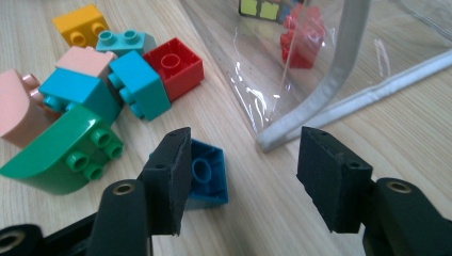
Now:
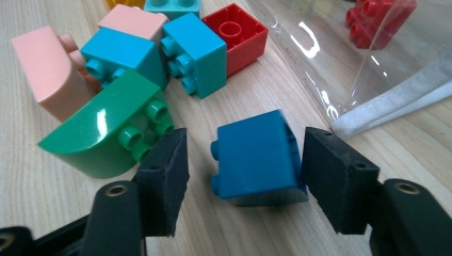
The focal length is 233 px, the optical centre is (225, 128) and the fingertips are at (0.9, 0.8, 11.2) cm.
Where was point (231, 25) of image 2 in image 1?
[172, 57]
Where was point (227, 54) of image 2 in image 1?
[164, 84]
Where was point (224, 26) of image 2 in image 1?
[165, 58]
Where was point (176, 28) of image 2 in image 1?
[119, 66]
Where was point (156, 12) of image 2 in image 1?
[105, 51]
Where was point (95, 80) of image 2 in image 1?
[55, 111]
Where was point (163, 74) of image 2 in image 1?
[115, 102]
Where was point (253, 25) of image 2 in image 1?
[189, 56]
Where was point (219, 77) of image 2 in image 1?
[161, 103]
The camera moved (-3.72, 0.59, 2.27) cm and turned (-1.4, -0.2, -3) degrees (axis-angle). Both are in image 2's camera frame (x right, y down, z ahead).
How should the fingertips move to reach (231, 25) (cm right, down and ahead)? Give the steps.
Match in image 1: (172, 57)
Lens distortion: small
Corrected for the turn = (172, 57) rotated by (1.4, 0.2, 3) degrees = (176, 48)
Shift in x = 176 − 231 = -55 px
Pixels from centre = 176 − 225 = -49 px
Depth = (focal length × move right − pixels from centre × move ahead) ÷ shift = (233 × (-3.72) − (-49) × 2.27) ÷ (-55) = (-866.76 − (-111.23)) ÷ (-55) = -755.53 ÷ (-55) = 13.7 cm
Right of the camera ≈ 0.4 cm
Down from the camera ≈ -6.2 cm
Offset = (right, down, depth) − fingertips = (0.4, -6.2, 13.7) − (0.9, 0.8, 11.2) = (-0.5, -7.0, 2.5) cm
Between the fingers? no
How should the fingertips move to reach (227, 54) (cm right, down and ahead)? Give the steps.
Match in image 1: (164, 84)
Lens distortion: small
Corrected for the turn = (164, 84) rotated by (1.4, 0.2, 3) degrees = (167, 75)
Shift in x = 167 − 227 = -60 px
Pixels from centre = 167 − 225 = -58 px
Depth = (focal length × move right − pixels from centre × move ahead) ÷ shift = (233 × (-3.72) − (-58) × 2.27) ÷ (-60) = (-866.76 − (-131.66)) ÷ (-60) = -735.1 ÷ (-60) = 12.3 cm
Right of the camera = (x − centre x) × depth ÷ focal length = (227 − 225) × 12.3 ÷ 233 = 0.1 cm
Down from the camera = (y − centre y) × depth ÷ focal length = (54 − 128) × 12.3 ÷ 233 = -3.9 cm
Offset = (right, down, depth) − fingertips = (0.1, -3.9, 12.3) − (0.9, 0.8, 11.2) = (-0.8, -4.7, 1.1) cm
Between the fingers? no
